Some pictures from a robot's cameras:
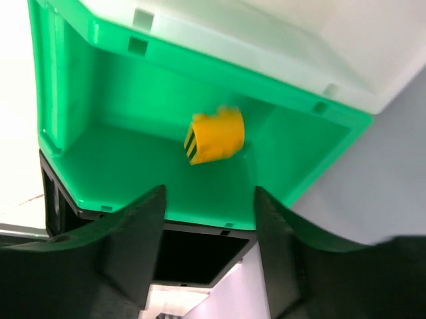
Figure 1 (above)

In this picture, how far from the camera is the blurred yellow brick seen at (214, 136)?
20.0cm
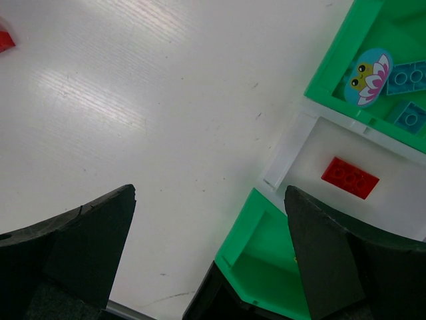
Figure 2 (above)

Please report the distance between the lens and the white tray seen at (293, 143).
29.2cm
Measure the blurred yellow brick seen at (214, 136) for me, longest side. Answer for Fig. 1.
5.2cm
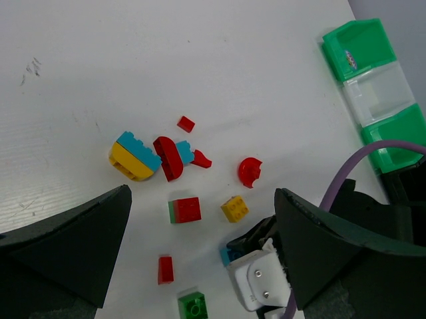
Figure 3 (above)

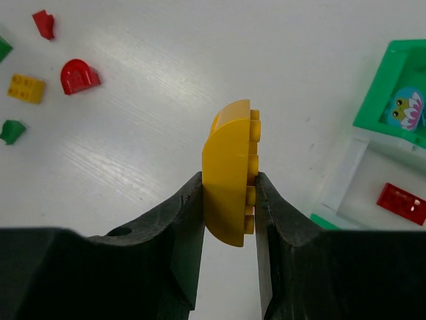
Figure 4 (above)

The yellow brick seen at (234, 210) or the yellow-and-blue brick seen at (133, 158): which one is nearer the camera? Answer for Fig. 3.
the yellow-and-blue brick
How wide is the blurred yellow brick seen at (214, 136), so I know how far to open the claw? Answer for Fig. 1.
3.7cm
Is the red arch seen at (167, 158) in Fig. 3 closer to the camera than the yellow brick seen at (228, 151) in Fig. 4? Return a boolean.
false
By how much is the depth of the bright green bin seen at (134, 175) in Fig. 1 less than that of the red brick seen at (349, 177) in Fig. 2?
12.9cm
